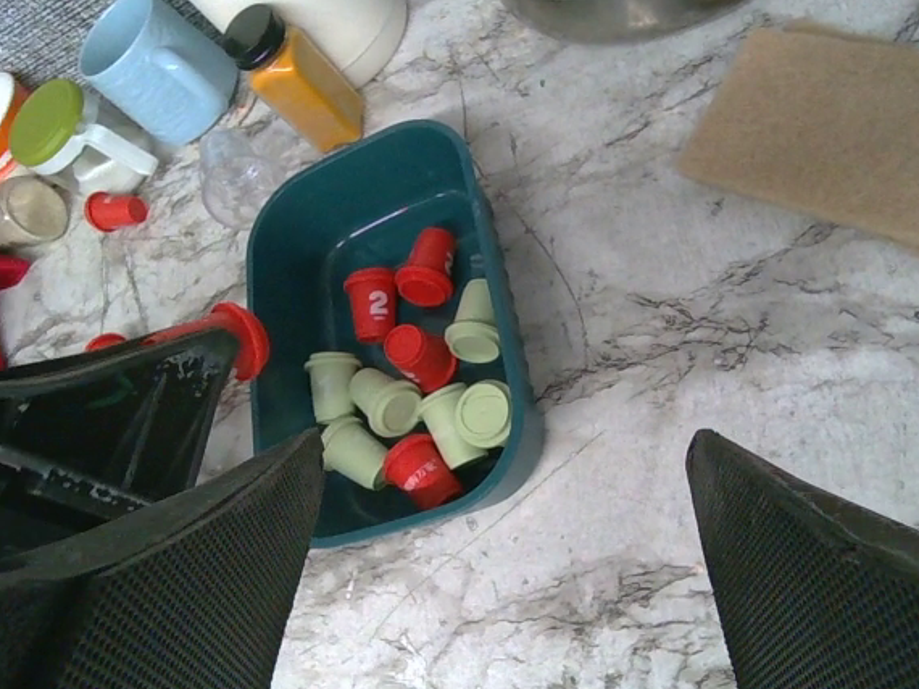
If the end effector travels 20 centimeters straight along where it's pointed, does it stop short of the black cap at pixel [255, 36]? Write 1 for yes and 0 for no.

1

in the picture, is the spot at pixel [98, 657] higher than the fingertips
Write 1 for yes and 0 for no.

0.

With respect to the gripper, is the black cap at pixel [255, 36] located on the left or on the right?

Left.

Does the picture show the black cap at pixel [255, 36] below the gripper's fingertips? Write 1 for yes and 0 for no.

0.

